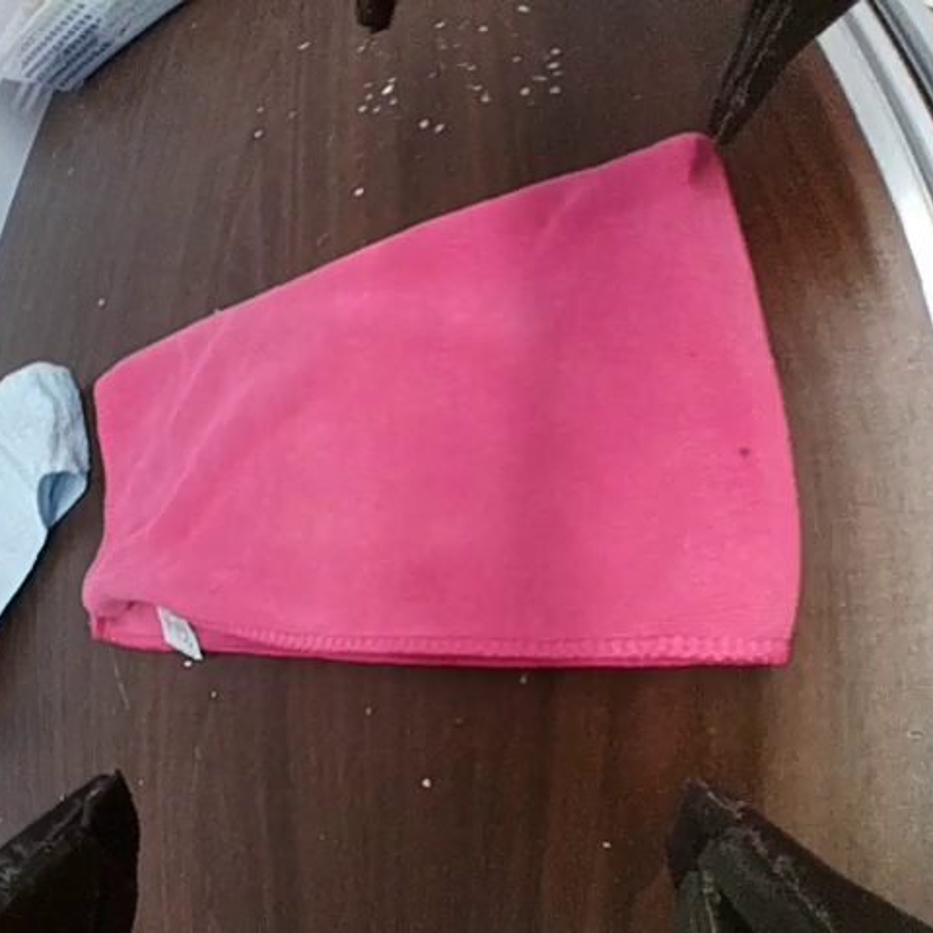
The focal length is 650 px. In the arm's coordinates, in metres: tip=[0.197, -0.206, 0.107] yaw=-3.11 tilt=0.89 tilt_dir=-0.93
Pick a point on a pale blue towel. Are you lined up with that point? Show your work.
Pale blue towel: at (18, 467)
Where the gripper would land if lowered straight down: (598, 748)
Offset right in the picture ≈ -0.311 m
Offset up in the picture ≈ 0.127 m
Picture right, in the arm's axes = (cos(yaw), sin(yaw)) = (cos(-3.11), sin(-3.11)) = (-1.000, -0.032)
Picture up, in the arm's axes = (-sin(yaw), cos(yaw)) = (0.032, -1.000)
Move = offset right * picture right + offset up * picture up = -0.311 * (-1.000, -0.032) + 0.127 * (0.032, -1.000) = (0.315, -0.117) m
Goal = tip + move = (0.197, -0.206) + (0.315, -0.117) = (0.512, -0.323) m
Distance to move = sqrt(0.315^2 + (-0.117)^2) = 0.336 m
Lined up (within 0.02 m)? 0.336 >= 0.02, so no
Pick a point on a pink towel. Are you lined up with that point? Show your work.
Pink towel: at (492, 442)
Where the gripper would land if lowered straight down: (598, 748)
Offset right in the picture ≈ -0.022 m
Offset up in the picture ≈ 0.090 m
Picture right, in the arm's axes = (cos(yaw), sin(yaw)) = (cos(-3.11), sin(-3.11)) = (-1.000, -0.032)
Picture up, in the arm's axes = (-sin(yaw), cos(yaw)) = (0.032, -1.000)
Move = offset right * picture right + offset up * picture up = -0.022 * (-1.000, -0.032) + 0.090 * (0.032, -1.000) = (0.025, -0.089) m
Goal = tip + move = (0.197, -0.206) + (0.025, -0.089) = (0.222, -0.295) m
Distance to move = sqrt(0.025^2 + (-0.089)^2) = 0.092 m
Lined up (within 0.02 m)? 0.092 >= 0.02, so no
